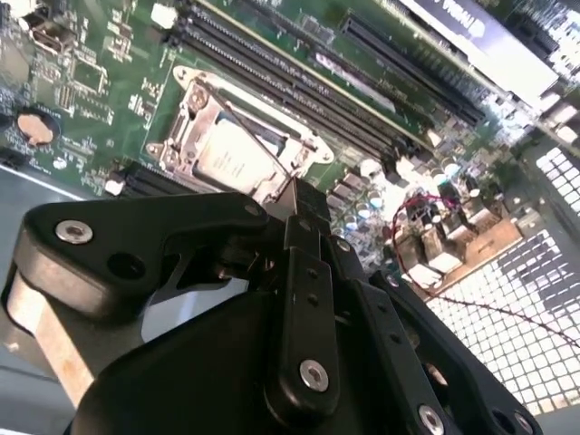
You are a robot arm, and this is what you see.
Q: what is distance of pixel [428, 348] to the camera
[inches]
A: Its depth is about 3.8 in.
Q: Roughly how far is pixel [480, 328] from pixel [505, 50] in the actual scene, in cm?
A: Around 16.1 cm, point to point.
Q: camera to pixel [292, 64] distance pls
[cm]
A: 18.1 cm from the camera.
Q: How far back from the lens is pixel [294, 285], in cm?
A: 8.4 cm, roughly.
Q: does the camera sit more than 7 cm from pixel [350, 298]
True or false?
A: True
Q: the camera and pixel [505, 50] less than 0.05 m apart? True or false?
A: False
